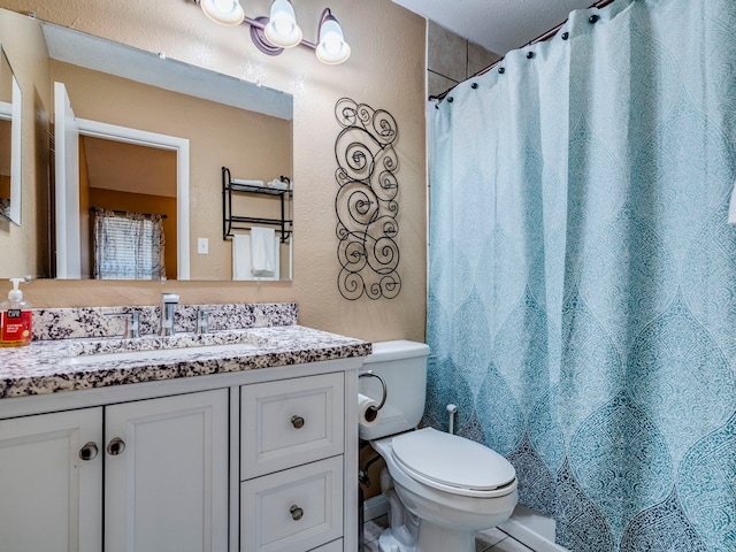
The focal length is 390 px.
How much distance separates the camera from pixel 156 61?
1.31 m

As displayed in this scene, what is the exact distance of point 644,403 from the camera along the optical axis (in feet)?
3.68

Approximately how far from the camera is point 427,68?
1971 millimetres

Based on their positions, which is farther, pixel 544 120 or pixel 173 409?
pixel 544 120

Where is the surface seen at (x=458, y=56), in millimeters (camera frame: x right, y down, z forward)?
(485, -1178, 2076)

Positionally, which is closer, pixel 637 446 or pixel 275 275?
pixel 637 446

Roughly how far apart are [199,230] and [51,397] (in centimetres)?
75

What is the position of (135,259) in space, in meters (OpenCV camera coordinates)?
(-0.77, -0.05, 1.27)

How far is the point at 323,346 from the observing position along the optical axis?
1057mm

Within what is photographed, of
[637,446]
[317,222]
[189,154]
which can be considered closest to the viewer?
[637,446]

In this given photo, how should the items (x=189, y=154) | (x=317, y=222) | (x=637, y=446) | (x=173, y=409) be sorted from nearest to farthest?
(x=173, y=409) → (x=637, y=446) → (x=189, y=154) → (x=317, y=222)

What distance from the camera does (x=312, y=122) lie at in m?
1.61

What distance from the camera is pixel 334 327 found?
5.52 feet

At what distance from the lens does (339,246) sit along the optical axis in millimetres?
1688

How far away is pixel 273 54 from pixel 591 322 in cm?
151

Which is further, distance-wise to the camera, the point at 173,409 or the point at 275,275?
the point at 275,275

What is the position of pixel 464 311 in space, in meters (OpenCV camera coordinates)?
(0.43, 0.16, 1.75)

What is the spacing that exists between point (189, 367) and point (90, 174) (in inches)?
31.4

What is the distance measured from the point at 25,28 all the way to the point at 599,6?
178 centimetres

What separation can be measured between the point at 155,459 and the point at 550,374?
1.26 meters

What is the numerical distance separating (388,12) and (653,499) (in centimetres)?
214

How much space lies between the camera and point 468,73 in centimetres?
213

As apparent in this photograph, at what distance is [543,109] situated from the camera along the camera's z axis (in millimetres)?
1431
